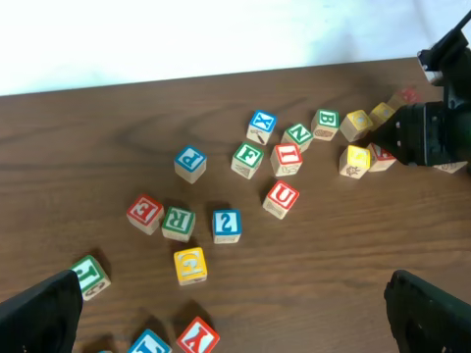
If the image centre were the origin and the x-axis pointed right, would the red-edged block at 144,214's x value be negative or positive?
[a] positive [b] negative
b
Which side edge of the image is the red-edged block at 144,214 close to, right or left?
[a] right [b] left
b
